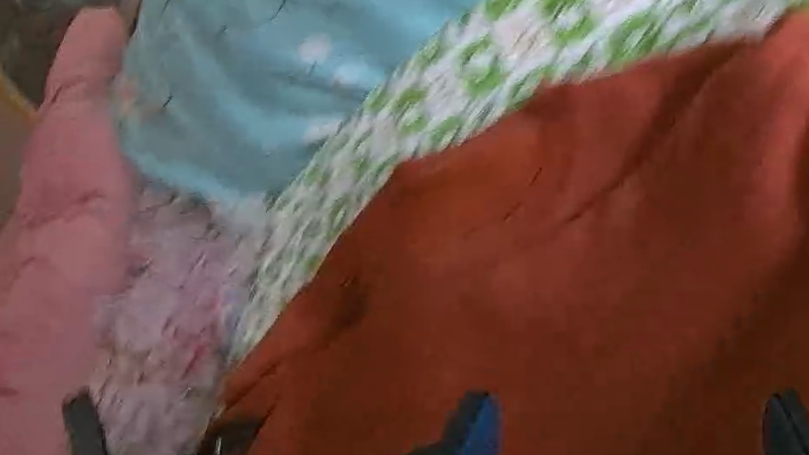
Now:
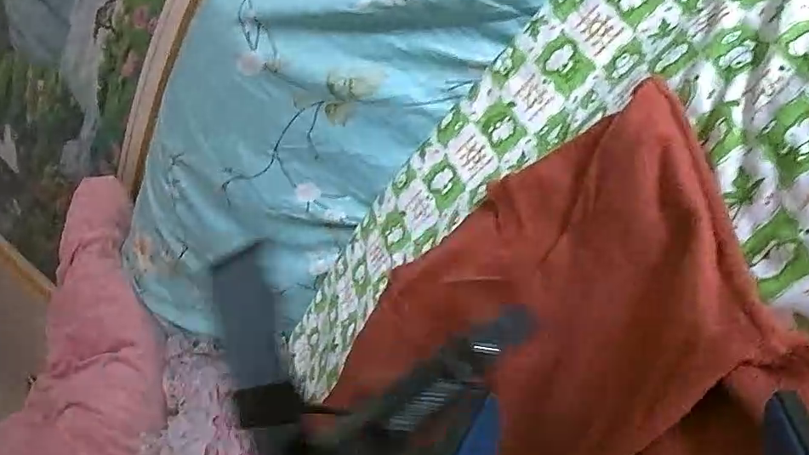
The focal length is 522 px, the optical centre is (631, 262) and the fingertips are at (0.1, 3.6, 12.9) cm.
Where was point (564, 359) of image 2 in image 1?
[612, 330]
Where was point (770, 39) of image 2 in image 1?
out of view
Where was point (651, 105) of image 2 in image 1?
[800, 47]
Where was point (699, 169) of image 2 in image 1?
out of view
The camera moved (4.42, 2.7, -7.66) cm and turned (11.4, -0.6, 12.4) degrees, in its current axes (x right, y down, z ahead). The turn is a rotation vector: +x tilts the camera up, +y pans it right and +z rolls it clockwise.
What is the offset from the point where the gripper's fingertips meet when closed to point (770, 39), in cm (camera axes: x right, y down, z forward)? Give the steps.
Match in image 1: out of view, so can't triangulate
Depth by eye ≈ 27.2 cm
Right of the camera ≈ 7.9 cm
Down from the camera ≈ -12.7 cm
From the fingertips = (right, down, depth) - fingertips = (7.9, -12.7, 27.2) - (0.1, 3.6, 12.9) = (7.8, -16.3, 14.3) cm
Between the fingers? no
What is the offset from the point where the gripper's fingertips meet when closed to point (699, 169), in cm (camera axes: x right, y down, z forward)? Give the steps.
Match in image 1: out of view, so can't triangulate
Depth by eye ≈ 26.0 cm
Right of the camera = (x - centre x) · depth / focal length = (699 - 631) · 26.0 / 522 = 3.4 cm
Down from the camera = (y - centre y) · depth / focal length = (169 - 262) · 26.0 / 522 = -4.6 cm
From the fingertips = (right, down, depth) - fingertips = (3.4, -4.6, 26.0) - (0.1, 3.6, 12.9) = (3.3, -8.2, 13.1) cm
Between the fingers? no
